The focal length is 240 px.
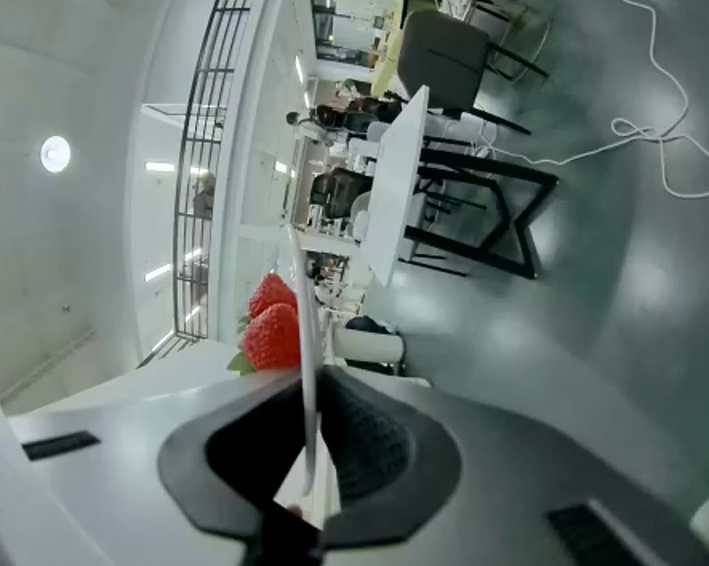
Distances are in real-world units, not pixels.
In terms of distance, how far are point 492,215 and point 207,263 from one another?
15.420 ft

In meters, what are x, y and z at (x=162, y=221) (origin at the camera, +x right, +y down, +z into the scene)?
(-5.222, -1.571, 5.198)

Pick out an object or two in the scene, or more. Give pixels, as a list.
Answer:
- strawberries [272,326]

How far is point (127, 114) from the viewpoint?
2.70 m

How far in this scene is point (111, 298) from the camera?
366.7 centimetres

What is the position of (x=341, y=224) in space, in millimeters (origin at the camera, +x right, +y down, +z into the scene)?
(-228, -1102, 4481)

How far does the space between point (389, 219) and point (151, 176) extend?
252.41 inches

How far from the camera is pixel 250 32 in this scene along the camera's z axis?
8.299 feet

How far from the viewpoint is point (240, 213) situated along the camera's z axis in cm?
376.0

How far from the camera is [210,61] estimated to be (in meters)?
2.84

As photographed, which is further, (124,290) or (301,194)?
(301,194)

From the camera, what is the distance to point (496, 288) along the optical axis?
4.560 feet

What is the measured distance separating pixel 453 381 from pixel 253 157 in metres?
4.35

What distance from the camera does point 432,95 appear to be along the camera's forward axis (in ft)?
2.99

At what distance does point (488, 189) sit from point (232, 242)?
3.89 meters

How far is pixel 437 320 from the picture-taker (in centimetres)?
200.2

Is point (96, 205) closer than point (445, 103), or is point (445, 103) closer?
point (445, 103)

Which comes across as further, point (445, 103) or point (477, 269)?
point (477, 269)
